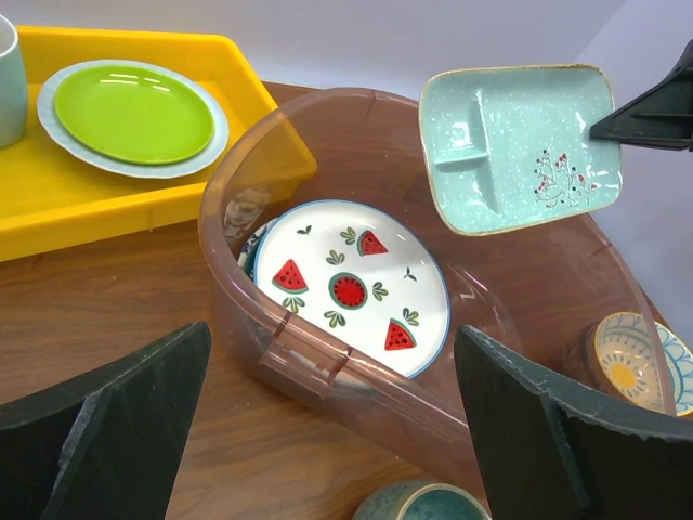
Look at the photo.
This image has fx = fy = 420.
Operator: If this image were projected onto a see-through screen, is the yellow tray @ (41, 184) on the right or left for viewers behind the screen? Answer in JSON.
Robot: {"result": "right"}
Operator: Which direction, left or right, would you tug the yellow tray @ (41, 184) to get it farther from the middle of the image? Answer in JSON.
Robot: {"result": "left"}
